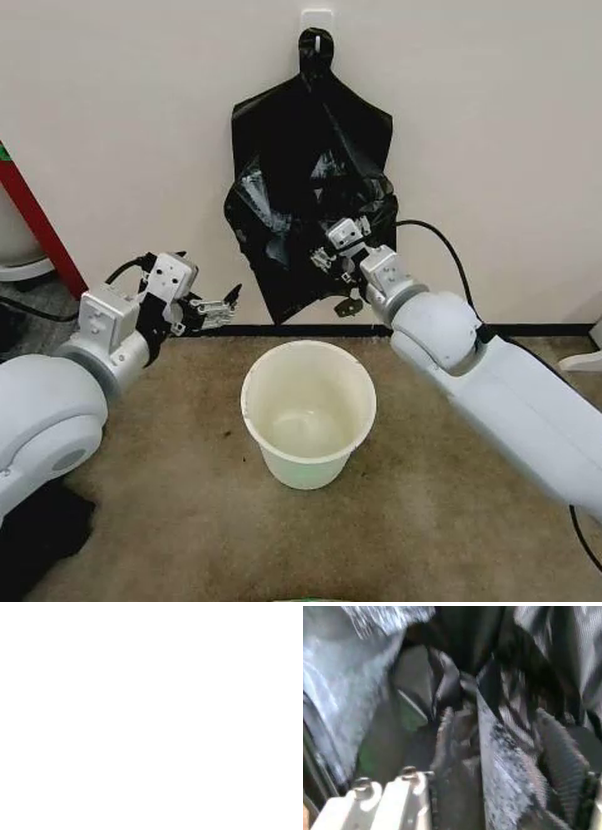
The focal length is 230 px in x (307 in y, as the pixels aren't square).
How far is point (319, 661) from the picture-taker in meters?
0.151

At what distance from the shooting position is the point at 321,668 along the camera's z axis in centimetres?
15.1

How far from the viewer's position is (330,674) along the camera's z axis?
0.501 ft

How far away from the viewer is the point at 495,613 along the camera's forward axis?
0.178m

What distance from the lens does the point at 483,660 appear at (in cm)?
19.0

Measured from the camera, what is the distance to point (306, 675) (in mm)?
148
